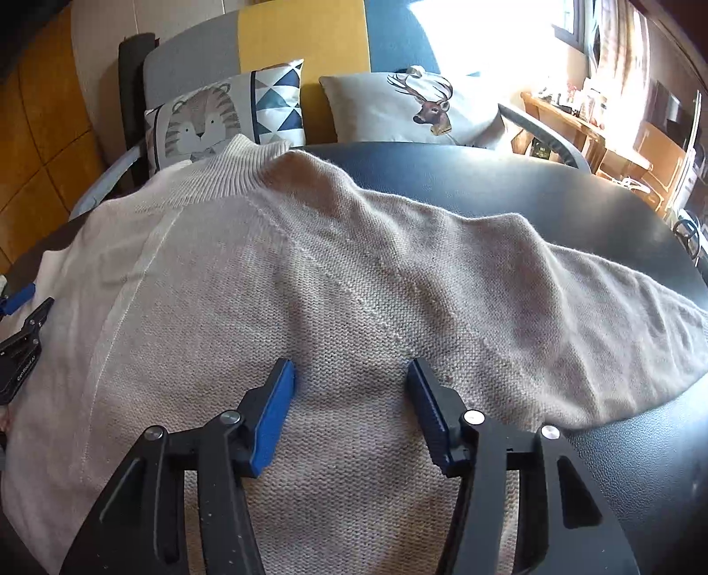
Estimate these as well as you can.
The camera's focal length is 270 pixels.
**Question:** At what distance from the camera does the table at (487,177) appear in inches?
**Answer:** 9.4 in

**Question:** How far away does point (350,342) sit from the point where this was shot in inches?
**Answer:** 5.0 in

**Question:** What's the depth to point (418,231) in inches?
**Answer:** 7.0 in

